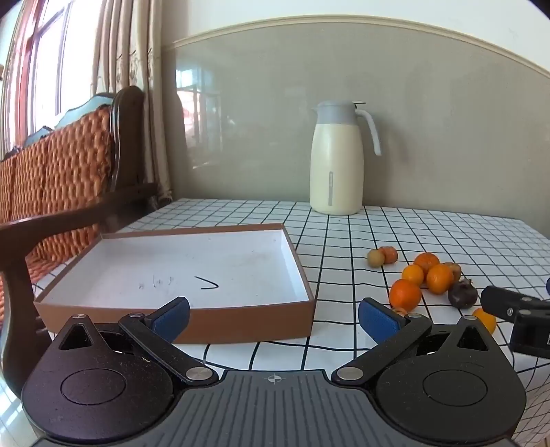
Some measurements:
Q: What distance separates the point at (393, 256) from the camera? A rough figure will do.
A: The estimated depth of the point at (393, 256) from the camera is 0.37 metres.
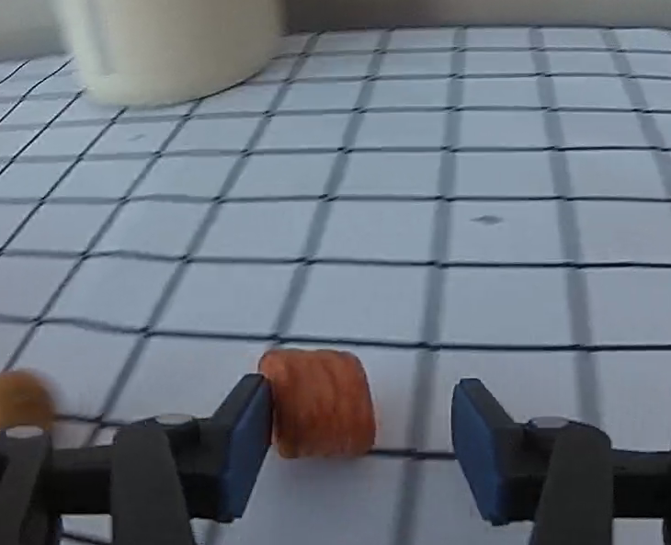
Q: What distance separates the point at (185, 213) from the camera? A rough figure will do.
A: The estimated depth of the point at (185, 213) from the camera is 0.29 metres.
